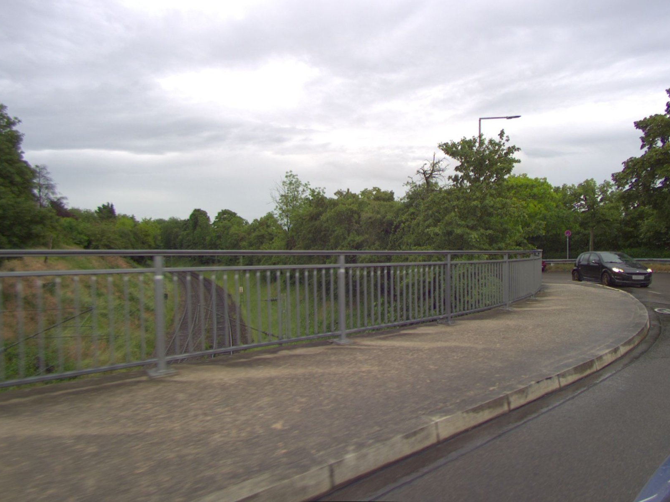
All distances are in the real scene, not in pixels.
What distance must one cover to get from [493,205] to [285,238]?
3760 centimetres

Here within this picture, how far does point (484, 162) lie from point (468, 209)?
5.89ft

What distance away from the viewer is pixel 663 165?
77.4 feet

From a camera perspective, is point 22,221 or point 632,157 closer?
point 632,157

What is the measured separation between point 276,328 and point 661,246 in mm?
32520

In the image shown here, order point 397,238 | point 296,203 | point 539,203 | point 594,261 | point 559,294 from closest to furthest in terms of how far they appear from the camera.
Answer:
1. point 559,294
2. point 594,261
3. point 397,238
4. point 539,203
5. point 296,203

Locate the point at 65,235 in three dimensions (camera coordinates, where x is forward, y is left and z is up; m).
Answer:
(60.69, 38.23, 2.19)

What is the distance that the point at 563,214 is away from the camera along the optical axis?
32216 millimetres

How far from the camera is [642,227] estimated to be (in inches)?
1249

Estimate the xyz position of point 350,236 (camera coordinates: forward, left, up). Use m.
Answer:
(28.08, -1.06, 0.95)

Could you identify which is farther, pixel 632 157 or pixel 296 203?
pixel 296 203

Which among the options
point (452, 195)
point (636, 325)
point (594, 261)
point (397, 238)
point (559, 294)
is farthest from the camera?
point (397, 238)

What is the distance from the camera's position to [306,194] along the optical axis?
52.4 metres

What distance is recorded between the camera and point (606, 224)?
96.9ft

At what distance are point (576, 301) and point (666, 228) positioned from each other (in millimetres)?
25501

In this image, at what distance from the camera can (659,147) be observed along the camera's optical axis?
23.3 meters

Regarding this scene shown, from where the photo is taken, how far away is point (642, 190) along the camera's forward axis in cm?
2635

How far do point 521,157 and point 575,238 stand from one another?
25546mm

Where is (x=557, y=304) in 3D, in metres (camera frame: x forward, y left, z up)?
(9.19, -5.03, -1.16)

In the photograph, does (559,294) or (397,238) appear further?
(397,238)

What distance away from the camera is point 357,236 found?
28067 mm

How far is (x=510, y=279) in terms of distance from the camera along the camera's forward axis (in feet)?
28.4

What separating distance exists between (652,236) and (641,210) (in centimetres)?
270
